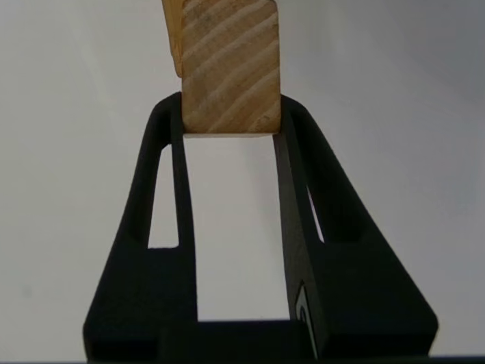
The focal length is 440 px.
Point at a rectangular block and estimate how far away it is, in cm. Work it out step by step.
Position in the image: (231, 92)
Endpoints: (182, 65), (279, 65)
Size in the image = 279 − 182 = 97 px
Physical size ≈ 2.3 cm
Depth = focal length × physical size ÷ size in the image = 440 × 2.3 ÷ 97 = 10.4 cm
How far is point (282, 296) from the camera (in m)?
0.312
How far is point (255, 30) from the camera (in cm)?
10.5
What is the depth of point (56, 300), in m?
0.369
